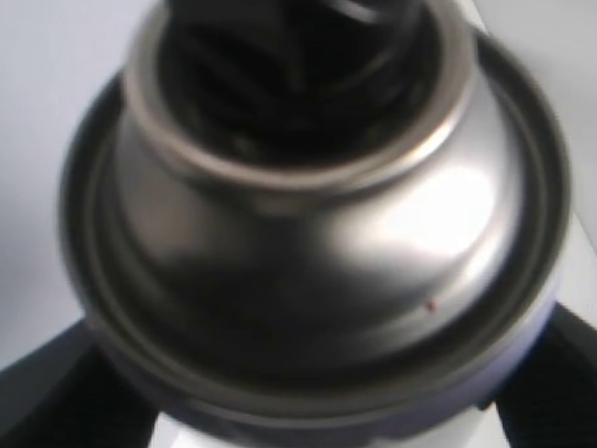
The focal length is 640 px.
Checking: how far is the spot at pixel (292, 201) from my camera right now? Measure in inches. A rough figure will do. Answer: The spot at pixel (292, 201) sits about 3 in away.
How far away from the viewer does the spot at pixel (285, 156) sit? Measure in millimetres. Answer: 71 mm, roughly.
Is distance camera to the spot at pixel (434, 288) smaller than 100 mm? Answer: Yes.
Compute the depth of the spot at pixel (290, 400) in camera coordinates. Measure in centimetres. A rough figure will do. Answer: Close to 8 cm.
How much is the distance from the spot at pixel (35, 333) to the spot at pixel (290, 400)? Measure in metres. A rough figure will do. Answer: About 0.15 m apart.
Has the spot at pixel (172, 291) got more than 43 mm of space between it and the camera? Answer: Yes.
